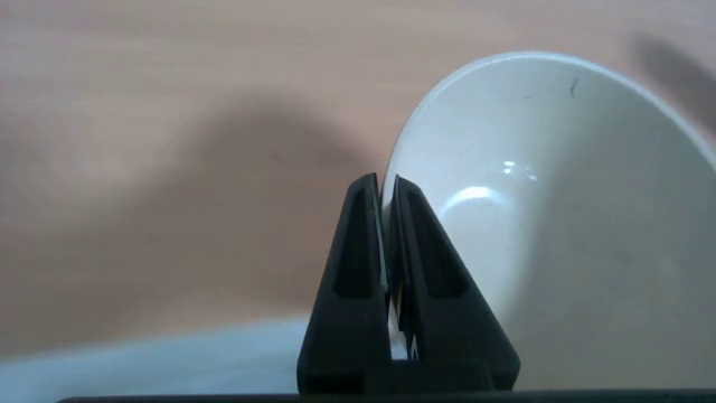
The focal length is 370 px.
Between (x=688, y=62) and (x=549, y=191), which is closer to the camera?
(x=549, y=191)

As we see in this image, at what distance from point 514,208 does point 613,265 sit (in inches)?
1.92

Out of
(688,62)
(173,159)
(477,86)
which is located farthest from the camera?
(688,62)

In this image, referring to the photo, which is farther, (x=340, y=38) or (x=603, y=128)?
(x=340, y=38)

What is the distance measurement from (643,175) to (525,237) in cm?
5.5

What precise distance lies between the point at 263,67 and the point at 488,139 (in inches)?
7.01

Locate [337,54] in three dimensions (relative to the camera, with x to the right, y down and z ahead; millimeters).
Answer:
(-15, -123, 300)

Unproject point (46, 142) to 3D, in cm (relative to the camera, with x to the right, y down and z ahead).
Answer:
(-16.2, -3.2, 18.9)

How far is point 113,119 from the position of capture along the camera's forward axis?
0.681 feet

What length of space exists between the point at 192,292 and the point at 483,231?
0.460 feet

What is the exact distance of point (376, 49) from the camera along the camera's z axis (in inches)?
12.57

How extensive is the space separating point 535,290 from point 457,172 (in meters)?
0.07

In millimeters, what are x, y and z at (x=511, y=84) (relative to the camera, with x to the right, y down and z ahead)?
(63, -48, 147)

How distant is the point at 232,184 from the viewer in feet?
0.68

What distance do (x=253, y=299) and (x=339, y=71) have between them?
192mm

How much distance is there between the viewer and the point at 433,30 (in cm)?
36.8

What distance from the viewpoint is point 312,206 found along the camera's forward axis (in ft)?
0.71

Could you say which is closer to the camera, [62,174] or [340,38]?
[62,174]

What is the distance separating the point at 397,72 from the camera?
0.31 meters

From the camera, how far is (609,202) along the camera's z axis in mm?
165

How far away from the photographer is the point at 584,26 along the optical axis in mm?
510

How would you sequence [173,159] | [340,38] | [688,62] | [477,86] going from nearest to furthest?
1. [477,86]
2. [173,159]
3. [340,38]
4. [688,62]

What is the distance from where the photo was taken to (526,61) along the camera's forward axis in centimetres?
14.1
